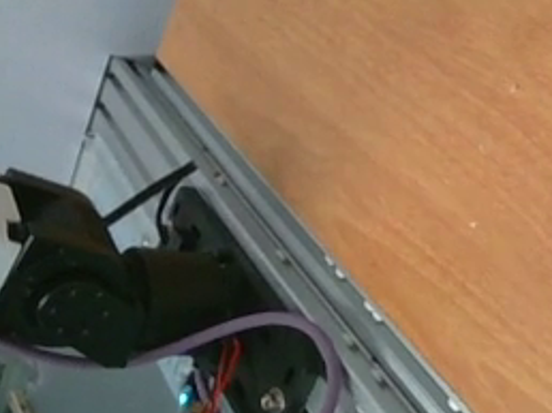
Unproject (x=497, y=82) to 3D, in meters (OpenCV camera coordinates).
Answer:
(0.097, -0.054, 0.359)

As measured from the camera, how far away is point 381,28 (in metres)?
0.434

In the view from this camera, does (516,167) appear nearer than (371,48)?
Yes

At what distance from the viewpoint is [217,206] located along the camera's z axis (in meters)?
0.555

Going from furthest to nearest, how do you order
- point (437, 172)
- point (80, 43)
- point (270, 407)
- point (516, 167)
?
point (80, 43) > point (270, 407) > point (437, 172) > point (516, 167)

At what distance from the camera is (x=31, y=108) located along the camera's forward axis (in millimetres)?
750

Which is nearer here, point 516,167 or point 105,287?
point 516,167

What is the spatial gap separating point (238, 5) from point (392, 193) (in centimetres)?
22.2

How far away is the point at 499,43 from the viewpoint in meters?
0.361

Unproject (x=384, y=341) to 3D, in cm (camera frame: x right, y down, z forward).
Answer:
(5.5, 6.8, 42.5)

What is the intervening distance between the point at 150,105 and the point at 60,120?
131mm

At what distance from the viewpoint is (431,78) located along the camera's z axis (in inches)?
15.65

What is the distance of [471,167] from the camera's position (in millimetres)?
368

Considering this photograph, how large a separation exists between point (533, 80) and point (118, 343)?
0.250 metres

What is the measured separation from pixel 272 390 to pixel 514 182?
0.189m

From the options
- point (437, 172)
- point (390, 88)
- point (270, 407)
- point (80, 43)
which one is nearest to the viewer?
point (437, 172)

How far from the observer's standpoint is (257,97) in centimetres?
53.5

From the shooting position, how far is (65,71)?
29.25 inches

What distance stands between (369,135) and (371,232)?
0.166ft

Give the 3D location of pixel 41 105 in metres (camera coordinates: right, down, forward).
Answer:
(-0.201, -0.087, 0.753)

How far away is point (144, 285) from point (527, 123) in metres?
0.229

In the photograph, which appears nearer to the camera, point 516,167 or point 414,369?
point 516,167

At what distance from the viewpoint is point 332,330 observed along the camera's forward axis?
44.7 cm
